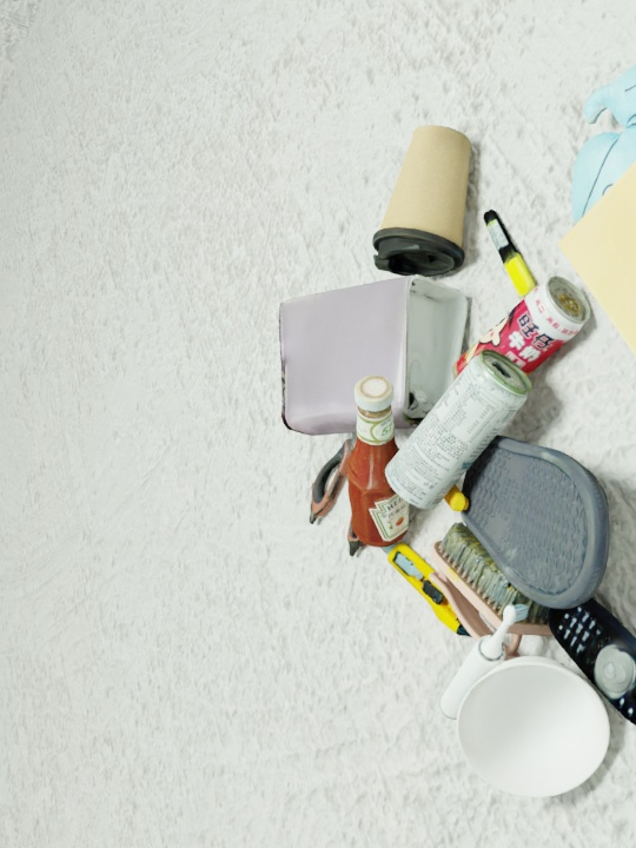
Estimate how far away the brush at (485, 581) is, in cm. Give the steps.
Opposite edges: (435, 541), (543, 650)
Actual size across the line of sight ≈ 13.3 cm
Size in pixels = √((543 − 435)² + (650 − 541)²) = 153 px
Focal length ≈ 1080 px
Distance = focal length × actual size ÷ size in pixels = 1080 × 13.3 ÷ 153 = 93.9 cm
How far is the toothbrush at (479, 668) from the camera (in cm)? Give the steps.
Opposite edges: (525, 604), (442, 712)
Actual size across the line of sight ≈ 11.2 cm
Size in pixels = √((525 − 442)² + (712 − 604)²) = 136 px
Distance = focal length × actual size ÷ size in pixels = 1080 × 11.2 ÷ 136 = 88.9 cm
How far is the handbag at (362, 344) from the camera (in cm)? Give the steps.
Opposite edges: (280, 344), (466, 344)
Actual size across the line of sight ≈ 18.7 cm
Size in pixels = 466 − 280 = 186 px
Distance = focal length × actual size ÷ size in pixels = 1080 × 18.7 ÷ 186 = 108.6 cm
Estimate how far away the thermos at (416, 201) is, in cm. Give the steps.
Opposite edges: (427, 125), (416, 275)
Actual size across the line of sight ≈ 15.0 cm
Size in pixels = √((427 − 416)² + (275 − 125)²) = 150 px
Distance = focal length × actual size ÷ size in pixels = 1080 × 15.0 ÷ 150 = 108.0 cm
